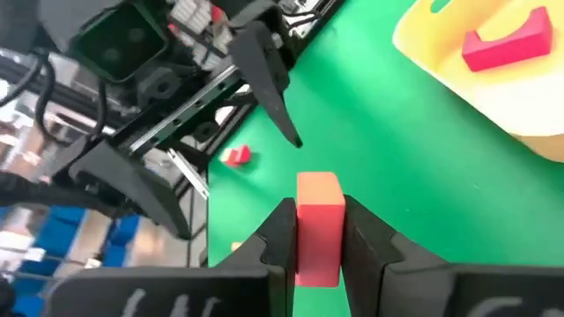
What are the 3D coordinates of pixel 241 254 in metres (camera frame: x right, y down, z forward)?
(-0.009, 0.021, 0.063)

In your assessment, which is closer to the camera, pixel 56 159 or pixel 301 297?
pixel 56 159

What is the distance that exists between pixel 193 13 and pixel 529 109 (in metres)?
2.453

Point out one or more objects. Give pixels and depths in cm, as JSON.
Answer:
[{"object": "red block", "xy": [318, 230], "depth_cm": 8.8}]

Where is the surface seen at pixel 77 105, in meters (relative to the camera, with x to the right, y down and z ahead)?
(-0.410, -0.110, 0.566)

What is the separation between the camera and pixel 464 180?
0.258 meters

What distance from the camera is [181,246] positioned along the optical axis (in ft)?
8.446

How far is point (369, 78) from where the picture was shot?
414 mm

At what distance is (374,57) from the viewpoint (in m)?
0.424

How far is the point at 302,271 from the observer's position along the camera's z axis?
9.3 cm

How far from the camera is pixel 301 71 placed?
0.575 m

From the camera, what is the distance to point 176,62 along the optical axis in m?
0.193

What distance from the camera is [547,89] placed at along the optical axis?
0.235 meters

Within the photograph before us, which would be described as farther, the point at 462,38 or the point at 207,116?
the point at 462,38

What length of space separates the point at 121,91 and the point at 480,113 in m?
0.310

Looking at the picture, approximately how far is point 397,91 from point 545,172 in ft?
0.604

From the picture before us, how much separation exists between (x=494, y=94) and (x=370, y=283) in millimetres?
283

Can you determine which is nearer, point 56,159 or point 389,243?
point 389,243
